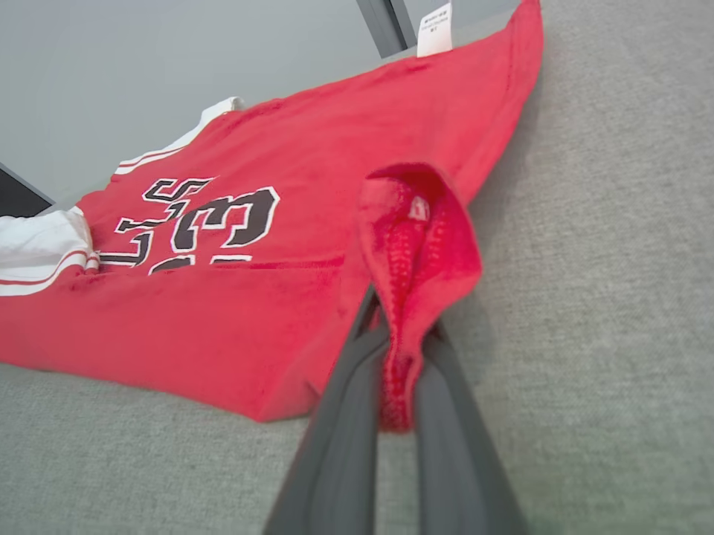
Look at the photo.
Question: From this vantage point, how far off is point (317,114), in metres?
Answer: 0.255

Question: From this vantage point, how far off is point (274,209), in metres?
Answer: 0.201

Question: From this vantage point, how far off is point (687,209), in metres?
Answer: 0.104

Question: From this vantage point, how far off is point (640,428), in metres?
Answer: 0.082

